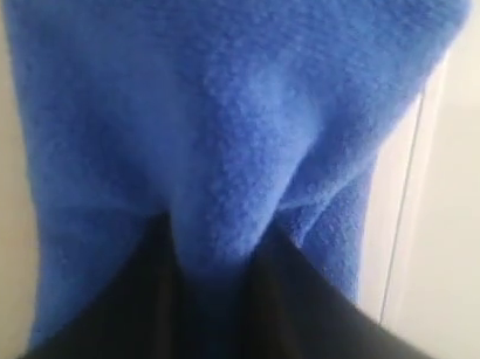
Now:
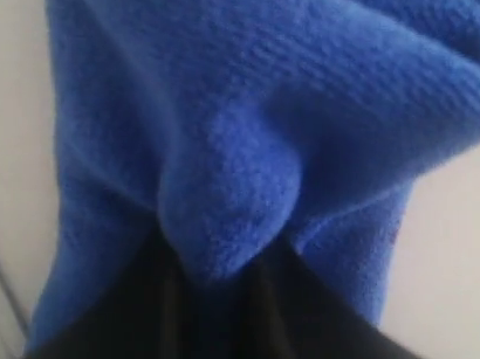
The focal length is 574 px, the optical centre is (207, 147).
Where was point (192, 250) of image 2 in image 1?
moved
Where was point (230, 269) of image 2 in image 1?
moved
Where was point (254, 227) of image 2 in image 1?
moved
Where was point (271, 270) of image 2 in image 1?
on the gripper
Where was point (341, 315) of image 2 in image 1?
on the gripper
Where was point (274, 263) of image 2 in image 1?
on the gripper
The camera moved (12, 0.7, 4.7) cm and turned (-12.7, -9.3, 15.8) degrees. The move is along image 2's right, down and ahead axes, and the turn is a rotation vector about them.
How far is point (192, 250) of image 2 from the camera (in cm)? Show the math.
In image 1: it moved, so can't triangulate
Estimated depth ≈ 9.8 cm
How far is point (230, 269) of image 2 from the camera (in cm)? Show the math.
In image 1: it moved, so can't triangulate
Estimated depth ≈ 9.8 cm
